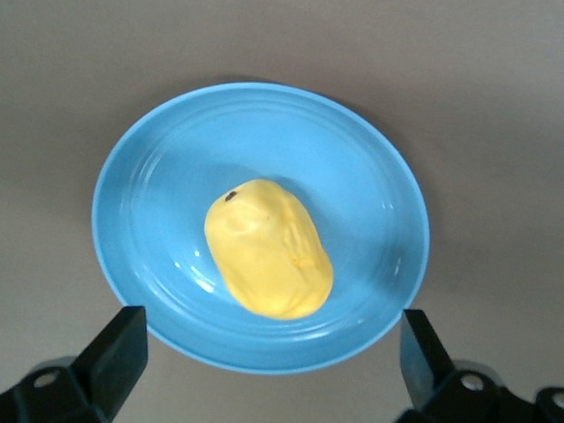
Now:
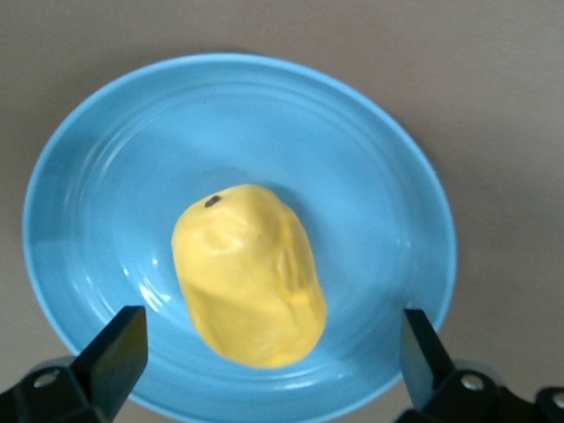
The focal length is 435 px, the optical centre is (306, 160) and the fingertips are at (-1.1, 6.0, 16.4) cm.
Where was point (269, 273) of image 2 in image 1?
[279, 245]
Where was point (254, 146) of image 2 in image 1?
[259, 148]
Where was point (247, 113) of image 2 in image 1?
[250, 124]
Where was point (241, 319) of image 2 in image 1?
[263, 282]
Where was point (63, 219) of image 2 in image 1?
[121, 223]
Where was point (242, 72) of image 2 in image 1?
[240, 94]
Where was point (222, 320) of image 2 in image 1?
[249, 284]
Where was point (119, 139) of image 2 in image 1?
[154, 156]
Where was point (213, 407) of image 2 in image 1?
[256, 357]
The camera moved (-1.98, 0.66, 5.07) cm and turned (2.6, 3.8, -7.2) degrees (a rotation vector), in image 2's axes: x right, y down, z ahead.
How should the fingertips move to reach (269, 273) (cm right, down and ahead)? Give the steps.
In image 1: (279, 245)
Lens distortion: small
With the camera's turn undone = (279, 245) rotated by (-2.6, -3.8, 7.2) degrees = (238, 260)
Parallax in x = 238 - 269 = -31 px
Pixels from centre = 238 - 306 = -68 px
Depth = (focal length × move right - pixels from centre × move ahead) / parallax = (435 × (-1.98) - (-68) × 5.07) / (-31) = (-861.3 - (-344.76)) / (-31) = -516.54 / (-31) = 16.7 cm
Right of the camera = (x - centre x) × depth / focal length = (269 - 306) × 16.7 / 435 = -1.4 cm
Down from the camera = (y - centre y) × depth / focal length = (273 - 160) × 16.7 / 435 = 4.3 cm
Offset = (right, down, depth) - fingertips = (-1.4, 4.3, 16.7) - (-1.1, 6.0, 16.4) = (-0.3, -1.7, 0.3) cm
Would the fingertips close on that exact spot? maybe
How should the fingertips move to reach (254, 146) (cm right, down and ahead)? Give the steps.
In image 1: (259, 148)
Lens distortion: small
With the camera's turn undone = (259, 148) rotated by (-2.6, -3.8, 7.2) degrees = (230, 160)
Parallax in x = 230 - 254 = -24 px
Pixels from centre = 230 - 306 = -76 px
Depth = (focal length × move right - pixels from centre × move ahead) / parallax = (435 × (-1.98) - (-76) × 5.07) / (-24) = (-861.3 - (-385.32)) / (-24) = -475.98 / (-24) = 19.8 cm
Right of the camera = (x - centre x) × depth / focal length = (254 - 306) × 19.8 / 435 = -2.4 cm
Down from the camera = (y - centre y) × depth / focal length = (146 - 160) × 19.8 / 435 = -0.6 cm
Offset = (right, down, depth) - fingertips = (-2.4, -0.6, 19.8) - (-1.1, 6.0, 16.4) = (-1.3, -6.6, 3.4) cm
Would the fingertips close on that exact spot? no
